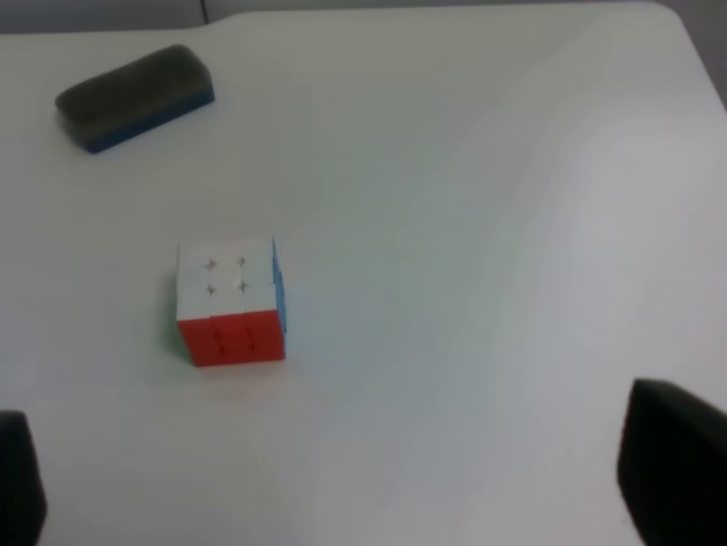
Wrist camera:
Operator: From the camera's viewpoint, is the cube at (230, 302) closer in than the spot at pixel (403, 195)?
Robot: Yes
